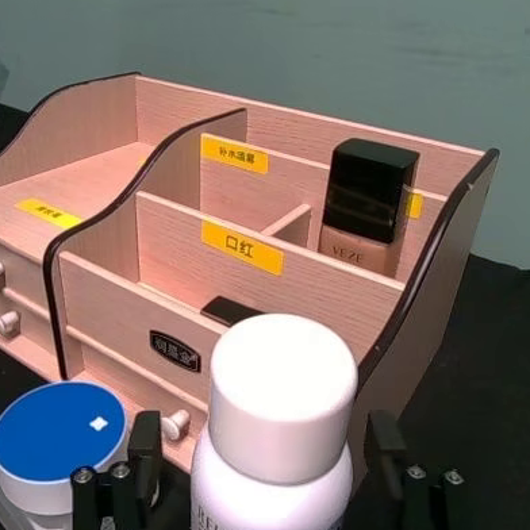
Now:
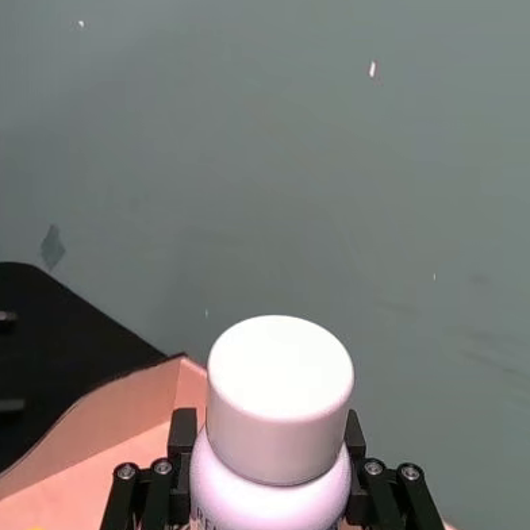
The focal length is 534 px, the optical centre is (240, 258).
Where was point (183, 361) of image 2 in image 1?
[138, 78]
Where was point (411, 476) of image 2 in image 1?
on the gripper
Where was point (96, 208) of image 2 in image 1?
[30, 14]
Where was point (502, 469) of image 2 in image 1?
hidden
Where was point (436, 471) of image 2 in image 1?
hidden
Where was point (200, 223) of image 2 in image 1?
out of view
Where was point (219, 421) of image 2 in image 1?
on the gripper
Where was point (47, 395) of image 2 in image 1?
hidden
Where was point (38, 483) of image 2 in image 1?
[25, 178]
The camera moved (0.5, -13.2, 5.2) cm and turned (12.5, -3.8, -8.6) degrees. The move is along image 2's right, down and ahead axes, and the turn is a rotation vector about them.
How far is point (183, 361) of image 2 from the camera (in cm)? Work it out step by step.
Match in image 1: (138, 78)
Lens distortion: small
With the camera's turn undone = (138, 78) rotated by (-12.5, 3.8, 8.6) degrees = (196, 192)
Parallax in y = 192 - 361 = -169 px
Pixels from centre = 192 - 258 = -66 px
Depth = (focal length * move down - pixels from centre * move ahead) / parallax = (534 * (-13.2) - (-66) * 5.2) / (-169) = (-7048.8 - (-343.2)) / (-169) = -6705.6 / (-169) = 39.7 cm
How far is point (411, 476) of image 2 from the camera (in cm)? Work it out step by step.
Match in image 1: it moves with the camera, so can't triangulate
Estimated depth ≈ 13.6 cm
